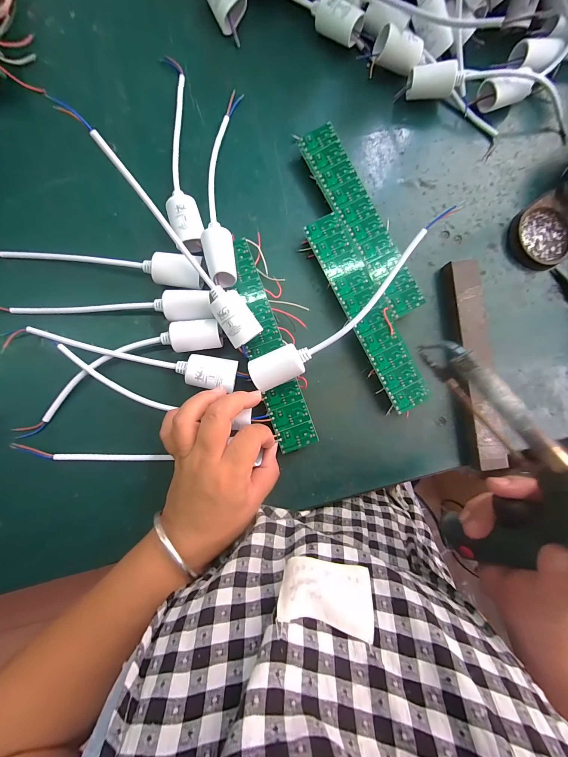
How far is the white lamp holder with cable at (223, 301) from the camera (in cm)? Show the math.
Edge pixels: (50, 95), (239, 348)
True size ≈ 25.5 cm
Apparent size = sqrt((239 - 50)^2 + (348 - 95)^2) = 316 px
Focal length ≈ 290 px
Depth = focal length * true size / apparent size = 290 * 25.5 / 316 = 23.4 cm
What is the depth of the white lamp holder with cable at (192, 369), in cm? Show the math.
Edge pixels: (26, 332), (237, 366)
True size ≈ 19.2 cm
Apparent size = sqrt((237 - 26)^2 + (366 - 332)^2) = 214 px
Depth = focal length * true size / apparent size = 290 * 19.2 / 214 = 26.0 cm
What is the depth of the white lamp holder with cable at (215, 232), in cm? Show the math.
Edge pixels: (234, 89), (227, 288)
True size ≈ 18.7 cm
Apparent size = sqrt((234 - 227)^2 + (288 - 89)^2) = 199 px
Depth = focal length * true size / apparent size = 290 * 18.7 / 199 = 27.3 cm
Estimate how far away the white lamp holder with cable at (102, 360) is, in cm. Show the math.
Edge pixels: (2, 351), (168, 332)
True size ≈ 14.9 cm
Apparent size = sqrt((168 - 2)^2 + (351 - 332)^2) = 167 px
Depth = focal length * true size / apparent size = 290 * 14.9 / 167 = 25.9 cm
